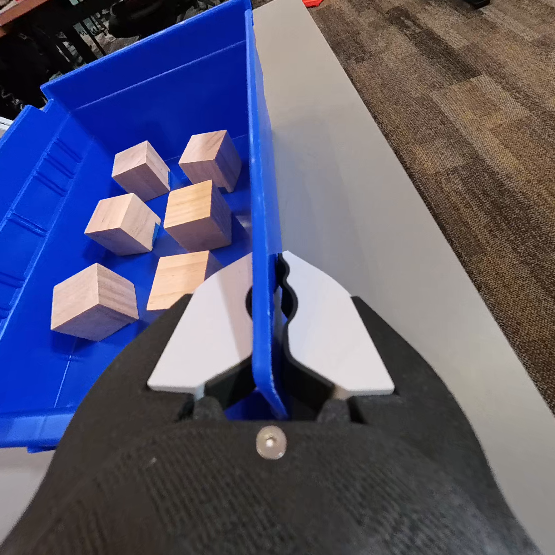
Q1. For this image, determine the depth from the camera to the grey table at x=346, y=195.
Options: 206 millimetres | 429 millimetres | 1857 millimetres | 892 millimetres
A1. 206 millimetres

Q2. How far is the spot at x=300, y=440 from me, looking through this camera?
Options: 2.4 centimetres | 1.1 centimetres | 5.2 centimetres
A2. 5.2 centimetres

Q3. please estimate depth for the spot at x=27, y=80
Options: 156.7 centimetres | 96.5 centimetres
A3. 156.7 centimetres

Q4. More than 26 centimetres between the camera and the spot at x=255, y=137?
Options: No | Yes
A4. No

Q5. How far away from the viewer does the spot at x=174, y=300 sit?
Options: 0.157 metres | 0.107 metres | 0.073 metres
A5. 0.157 metres

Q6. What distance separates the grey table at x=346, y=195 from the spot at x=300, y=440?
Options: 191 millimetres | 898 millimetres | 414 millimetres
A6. 191 millimetres

